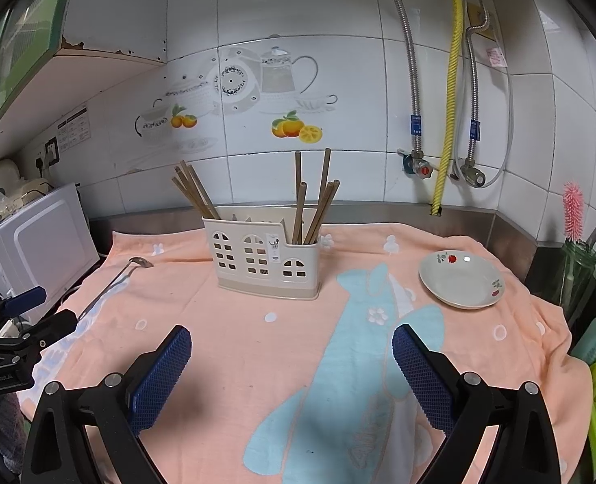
Am I right that the point at (185, 378) is closer to the camera than the point at (388, 159), or not? Yes or no?
Answer: Yes
Guess how far the point at (279, 232) is from the lens. Use centimetres. Just the number.
Answer: 36.8
For the point at (276, 353) and the point at (272, 76), which is farther from the camera?
Answer: point at (272, 76)
Is the distance from the camera to the point at (452, 192) greater than the distance to the point at (459, 100)? Yes or no?
Answer: Yes
How far apart, point to point, are the point at (185, 378) and the point at (452, 192)? Use centimetres. Just the number.
Answer: 62.6
